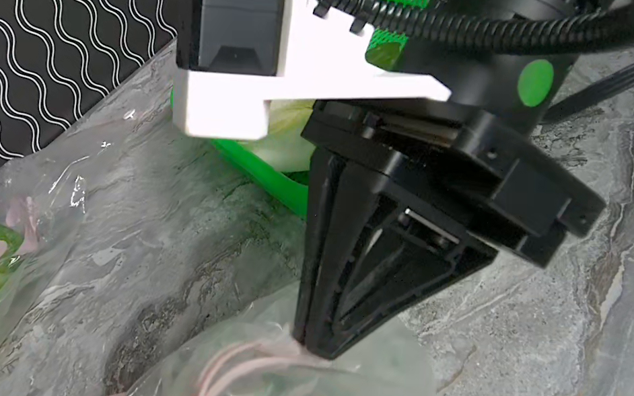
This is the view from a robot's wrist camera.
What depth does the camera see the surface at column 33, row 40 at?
That's 54.4 centimetres.
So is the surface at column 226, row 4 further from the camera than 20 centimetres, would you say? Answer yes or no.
No.
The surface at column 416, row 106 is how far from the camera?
That's 18.1 centimetres.
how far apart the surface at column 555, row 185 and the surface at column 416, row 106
Looks like 5.2 centimetres.
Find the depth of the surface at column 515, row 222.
Looks like 18.1 centimetres.
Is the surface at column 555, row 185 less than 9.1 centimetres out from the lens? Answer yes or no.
No.
